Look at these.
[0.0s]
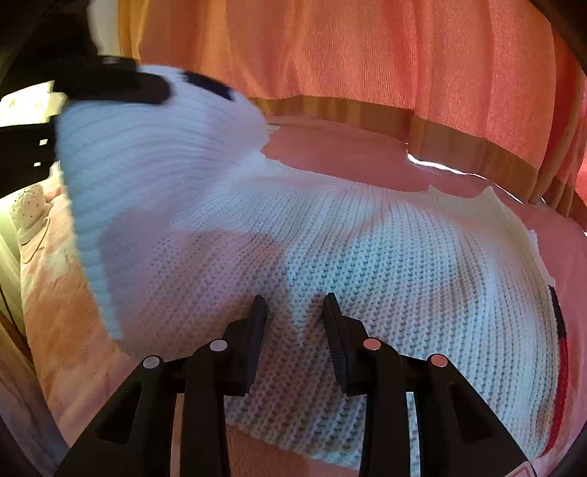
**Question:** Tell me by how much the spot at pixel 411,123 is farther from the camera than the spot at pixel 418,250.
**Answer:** by 18.1 cm

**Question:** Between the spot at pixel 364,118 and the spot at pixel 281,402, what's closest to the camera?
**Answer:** The spot at pixel 281,402, by the look of it.

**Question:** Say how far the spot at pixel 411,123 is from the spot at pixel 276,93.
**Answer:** Around 27.8 cm, point to point.

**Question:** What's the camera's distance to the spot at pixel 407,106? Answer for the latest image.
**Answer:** 32.4 cm, roughly.

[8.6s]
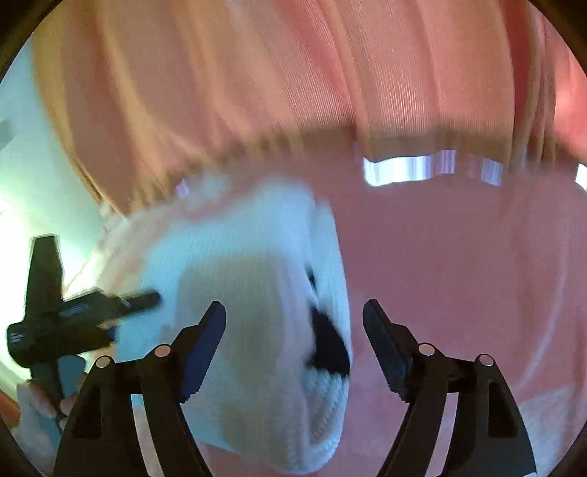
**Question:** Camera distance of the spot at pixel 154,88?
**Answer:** About 27.4 cm.

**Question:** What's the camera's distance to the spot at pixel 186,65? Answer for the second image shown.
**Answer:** 26.0 cm from the camera.

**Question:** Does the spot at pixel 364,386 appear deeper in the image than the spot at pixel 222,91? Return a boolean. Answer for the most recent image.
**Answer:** false

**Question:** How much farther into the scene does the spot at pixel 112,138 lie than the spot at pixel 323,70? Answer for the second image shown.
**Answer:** by 7.6 cm

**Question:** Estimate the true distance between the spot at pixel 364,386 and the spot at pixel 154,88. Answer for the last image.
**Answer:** approx 52.2 cm

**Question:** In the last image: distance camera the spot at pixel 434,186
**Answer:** The spot at pixel 434,186 sits about 28.3 cm away.

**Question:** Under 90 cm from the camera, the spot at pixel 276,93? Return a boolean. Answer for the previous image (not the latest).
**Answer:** true

